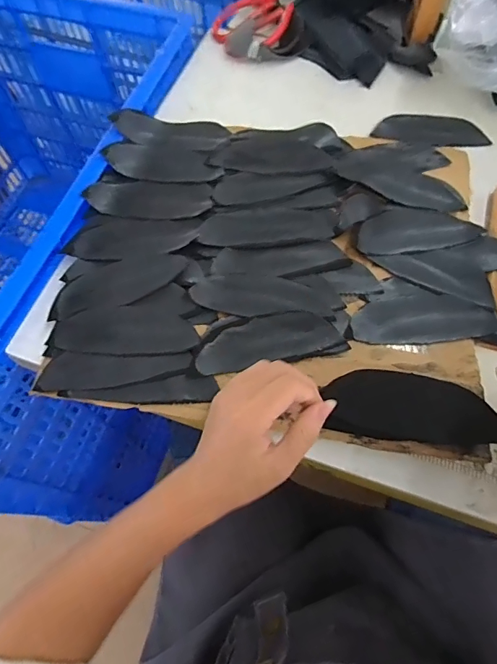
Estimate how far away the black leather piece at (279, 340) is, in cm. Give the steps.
Endpoints: (195, 365), (343, 335)
Real size ≈ 13.9 cm
Apparent size = √((343 - 195)² + (365 - 335)²) = 151 px
Focal length ≈ 420 px
Depth = focal length · real size / apparent size = 420 · 13.9 / 151 = 38.7 cm
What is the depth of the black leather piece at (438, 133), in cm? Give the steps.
Endpoints: (370, 133), (491, 142)
Real size ≈ 14.7 cm
Apparent size = √((491 - 370)² + (142 - 133)²) = 121 px
Depth = focal length · real size / apparent size = 420 · 14.7 / 121 = 51.0 cm
